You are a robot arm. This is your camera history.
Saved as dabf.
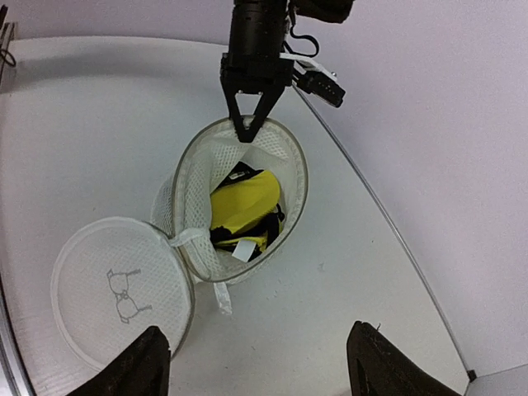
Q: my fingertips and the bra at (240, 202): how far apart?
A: about 23.6 cm
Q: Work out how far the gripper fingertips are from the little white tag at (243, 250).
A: about 17.6 cm
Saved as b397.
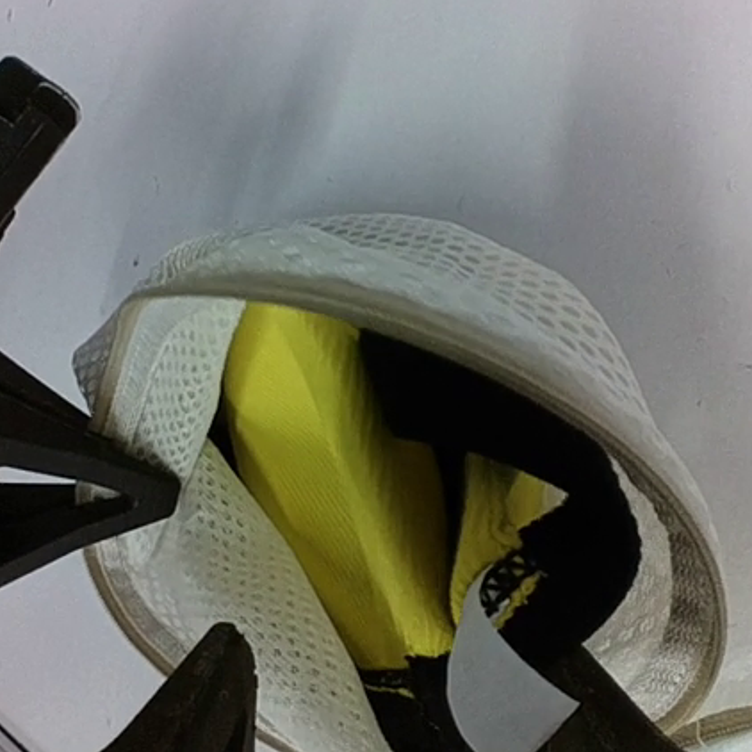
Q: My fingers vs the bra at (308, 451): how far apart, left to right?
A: left: 1.9 cm
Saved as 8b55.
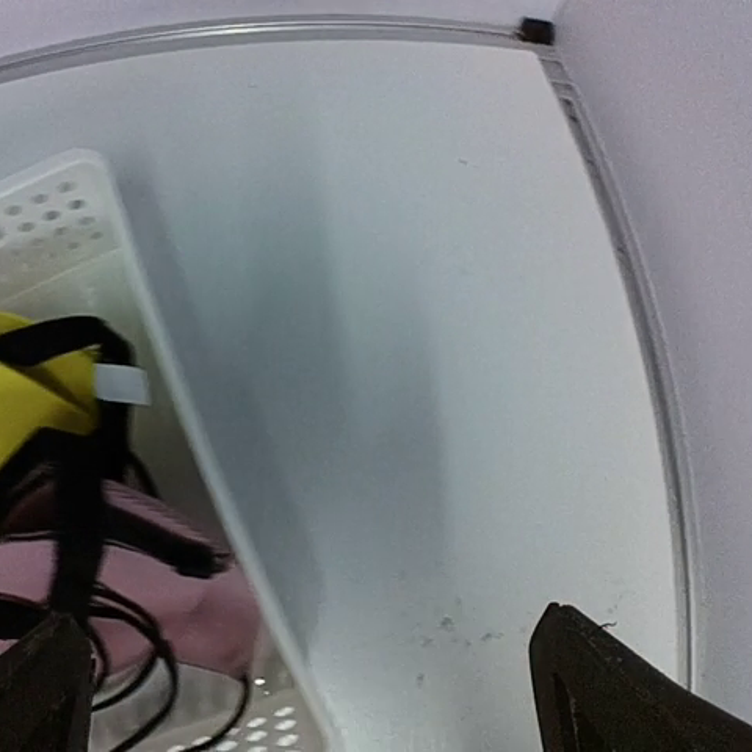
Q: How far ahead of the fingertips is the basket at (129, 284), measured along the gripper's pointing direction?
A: about 22.3 cm
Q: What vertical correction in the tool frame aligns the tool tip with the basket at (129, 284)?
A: up: 0.7 cm
